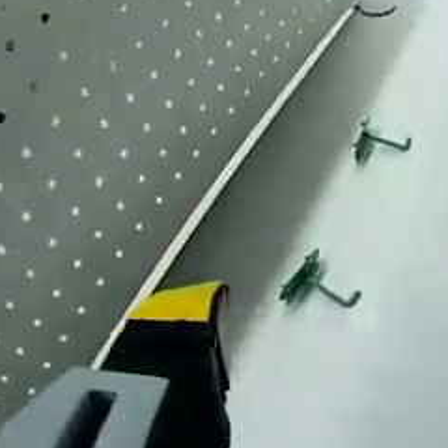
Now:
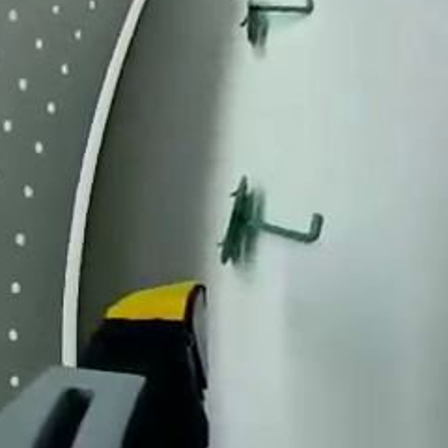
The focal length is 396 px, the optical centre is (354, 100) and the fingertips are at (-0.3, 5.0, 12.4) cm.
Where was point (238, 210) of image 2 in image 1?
[305, 269]
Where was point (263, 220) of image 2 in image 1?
[320, 281]
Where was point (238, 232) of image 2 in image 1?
[299, 283]
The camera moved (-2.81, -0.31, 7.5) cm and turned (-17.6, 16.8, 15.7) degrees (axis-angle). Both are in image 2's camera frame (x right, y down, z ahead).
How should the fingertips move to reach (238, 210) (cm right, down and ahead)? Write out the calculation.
In image 1: (305, 269)
Lens distortion: too large to triangulate
Estimated depth ≈ 17.7 cm
Right of the camera ≈ -5.5 cm
Down from the camera ≈ 5.2 cm
From the fingertips = (right, down, depth) - fingertips = (-5.5, 5.2, 17.7) - (-0.3, 5.0, 12.4) = (-5.2, 0.2, 5.3) cm
Between the fingers? no
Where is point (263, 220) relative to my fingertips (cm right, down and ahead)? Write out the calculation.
In image 1: (320, 281)
Lens distortion: too large to triangulate
Estimated depth ≈ 19.0 cm
Right of the camera ≈ -4.6 cm
Down from the camera ≈ 6.0 cm
From the fingertips = (right, down, depth) - fingertips = (-4.6, 6.0, 19.0) - (-0.3, 5.0, 12.4) = (-4.3, 1.0, 6.6) cm
Between the fingers? no
